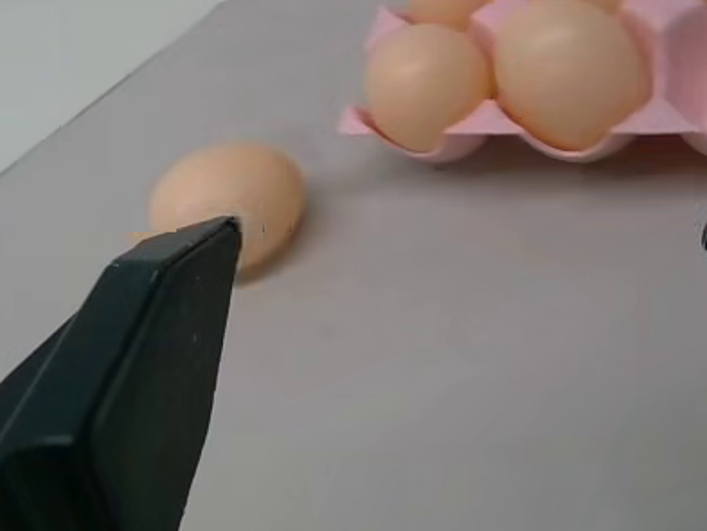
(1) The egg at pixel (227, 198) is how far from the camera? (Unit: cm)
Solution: approx. 20.2 cm
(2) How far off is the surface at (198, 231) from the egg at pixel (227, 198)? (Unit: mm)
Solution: approx. 110 mm
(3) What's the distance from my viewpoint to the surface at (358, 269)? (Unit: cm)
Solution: approx. 20.7 cm
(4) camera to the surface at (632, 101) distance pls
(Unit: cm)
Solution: approx. 17.7 cm
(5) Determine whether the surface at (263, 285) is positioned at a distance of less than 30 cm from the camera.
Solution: yes
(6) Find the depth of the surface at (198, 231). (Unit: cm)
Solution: approx. 9.4 cm
